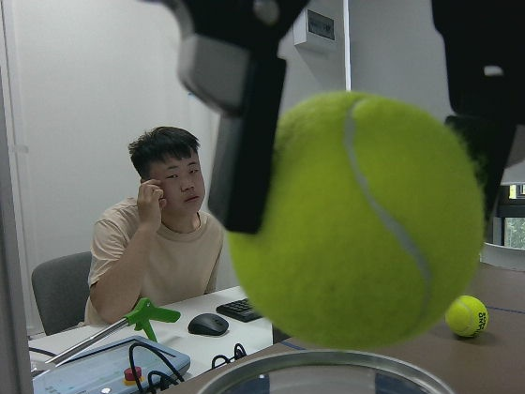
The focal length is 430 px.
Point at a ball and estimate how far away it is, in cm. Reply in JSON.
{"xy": [361, 253], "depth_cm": 12.1}
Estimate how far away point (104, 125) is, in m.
2.355
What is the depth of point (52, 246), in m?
2.208
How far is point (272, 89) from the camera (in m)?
0.108
